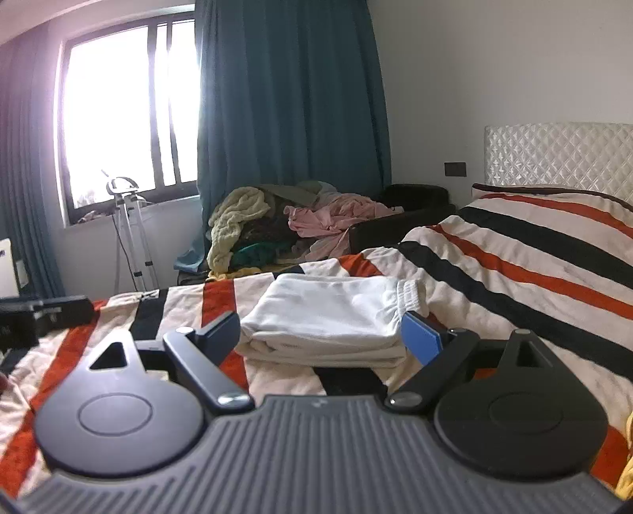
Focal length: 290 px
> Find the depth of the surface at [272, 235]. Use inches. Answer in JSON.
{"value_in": 60.5}
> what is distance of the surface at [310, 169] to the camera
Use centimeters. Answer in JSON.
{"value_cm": 199.9}
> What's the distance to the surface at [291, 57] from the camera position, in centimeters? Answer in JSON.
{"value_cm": 177.3}
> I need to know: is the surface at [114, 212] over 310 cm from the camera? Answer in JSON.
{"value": false}
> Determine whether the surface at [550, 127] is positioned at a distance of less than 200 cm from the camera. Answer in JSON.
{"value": true}
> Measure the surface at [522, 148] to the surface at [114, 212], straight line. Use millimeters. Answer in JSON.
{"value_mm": 2364}
